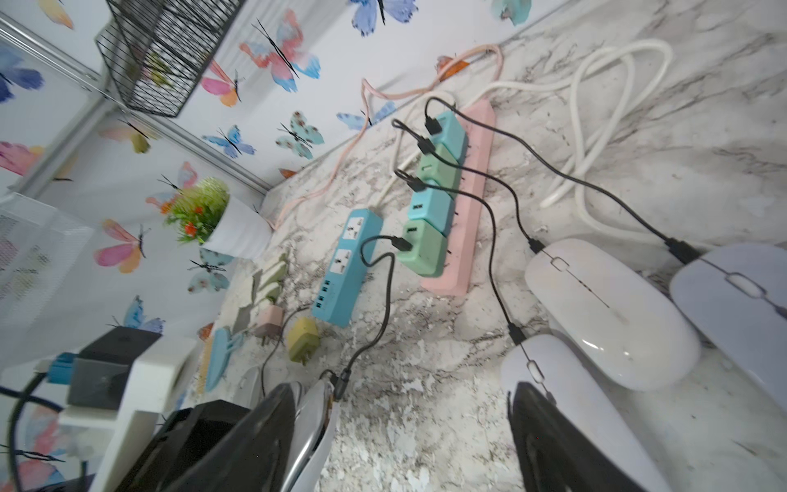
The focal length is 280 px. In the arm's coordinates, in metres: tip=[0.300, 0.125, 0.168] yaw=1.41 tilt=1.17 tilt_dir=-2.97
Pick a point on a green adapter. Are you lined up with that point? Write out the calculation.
Green adapter: at (422, 251)
Spot straight below the gripper: (533, 424)
Gap right in the image ≈ -0.045 m
Gap up in the image ≈ 0.124 m
Image right, in the arm's axes = (cos(yaw), sin(yaw)) = (cos(1.41), sin(1.41)) = (0.160, 0.987)
Image up, in the arm's axes = (-sin(yaw), cos(yaw)) = (-0.987, 0.160)
Move = gap right · image right + gap up · image up = -0.045 · (0.160, 0.987) + 0.124 · (-0.987, 0.160) = (-0.130, -0.025) m
Target = tip + move = (0.300, 0.125) + (-0.130, -0.025) = (0.170, 0.100) m
Length of the move = √((-0.130)² + (-0.025)²) = 0.132 m
Lined up (within 0.02 m)? 0.132 ≥ 0.02, so no
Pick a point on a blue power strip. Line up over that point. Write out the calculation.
Blue power strip: at (345, 273)
Spot straight below the gripper: (533, 424)
Gap right in the image ≈ -0.191 m
Gap up in the image ≈ 0.166 m
Image right, in the arm's axes = (cos(yaw), sin(yaw)) = (cos(1.41), sin(1.41)) = (0.160, 0.987)
Image up, in the arm's axes = (-sin(yaw), cos(yaw)) = (-0.987, 0.160)
Move = gap right · image right + gap up · image up = -0.191 · (0.160, 0.987) + 0.166 · (-0.987, 0.160) = (-0.194, -0.162) m
Target = tip + move = (0.300, 0.125) + (-0.194, -0.162) = (0.106, -0.037) m
Length of the move = √((-0.194)² + (-0.162)²) = 0.253 m
Lined up to begin with (within 0.02 m)? 0.253 ≥ 0.02, so no
